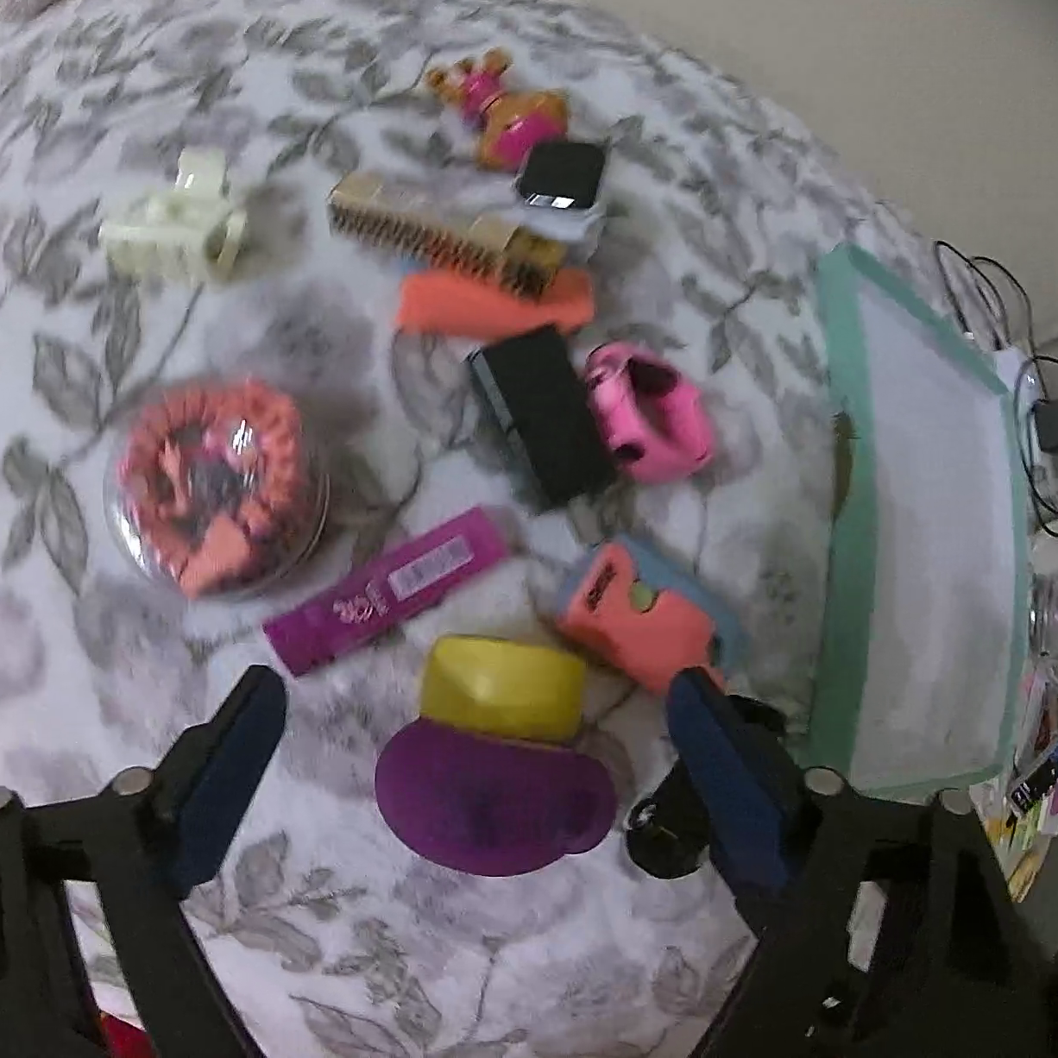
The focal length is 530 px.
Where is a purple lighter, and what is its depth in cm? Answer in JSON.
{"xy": [410, 576], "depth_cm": 15.6}
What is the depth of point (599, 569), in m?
0.160
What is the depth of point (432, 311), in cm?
16.7
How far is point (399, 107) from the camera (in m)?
0.200
